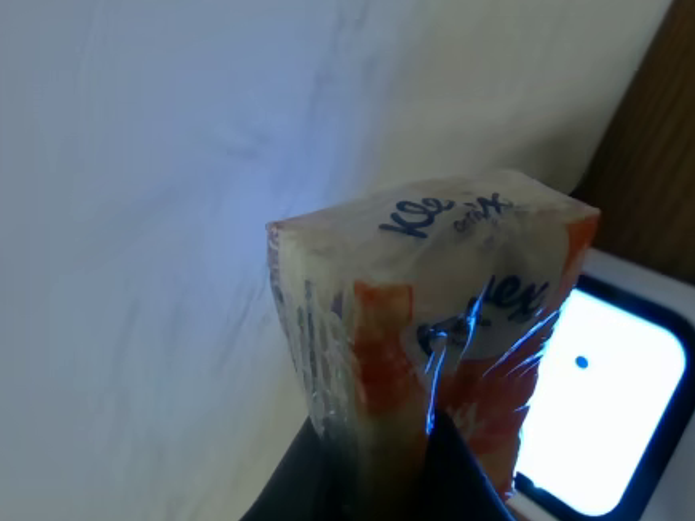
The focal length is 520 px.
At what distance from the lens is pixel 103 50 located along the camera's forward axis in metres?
0.15

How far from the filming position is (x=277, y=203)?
193 mm

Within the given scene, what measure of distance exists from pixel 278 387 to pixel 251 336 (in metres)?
0.03

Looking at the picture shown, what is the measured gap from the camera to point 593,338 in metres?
0.15

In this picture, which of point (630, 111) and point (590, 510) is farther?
point (630, 111)

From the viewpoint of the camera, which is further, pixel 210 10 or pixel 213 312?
pixel 213 312

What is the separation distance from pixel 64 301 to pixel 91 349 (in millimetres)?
21

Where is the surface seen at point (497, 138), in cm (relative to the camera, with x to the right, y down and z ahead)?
(6.5, -5.3, 21.9)

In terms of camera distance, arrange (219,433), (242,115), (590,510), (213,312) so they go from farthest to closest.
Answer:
1. (219,433)
2. (213,312)
3. (242,115)
4. (590,510)

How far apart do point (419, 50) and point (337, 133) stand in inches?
1.69

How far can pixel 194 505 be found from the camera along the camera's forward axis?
0.24m

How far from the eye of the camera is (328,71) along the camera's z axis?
0.18 metres

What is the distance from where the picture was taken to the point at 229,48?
0.539 feet

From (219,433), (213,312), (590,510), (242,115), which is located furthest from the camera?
(219,433)

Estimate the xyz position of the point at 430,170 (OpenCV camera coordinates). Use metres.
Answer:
(0.034, -0.037, 0.212)

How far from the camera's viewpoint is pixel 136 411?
0.21 meters

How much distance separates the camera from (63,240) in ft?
0.56

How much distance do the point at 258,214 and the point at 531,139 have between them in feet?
0.41

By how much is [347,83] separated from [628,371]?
13.1 cm

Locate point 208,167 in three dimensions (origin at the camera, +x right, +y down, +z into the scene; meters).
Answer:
(-0.046, -0.031, 0.178)

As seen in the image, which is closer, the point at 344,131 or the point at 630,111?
the point at 344,131

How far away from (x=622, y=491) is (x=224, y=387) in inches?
5.93

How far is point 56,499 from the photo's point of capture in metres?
0.21
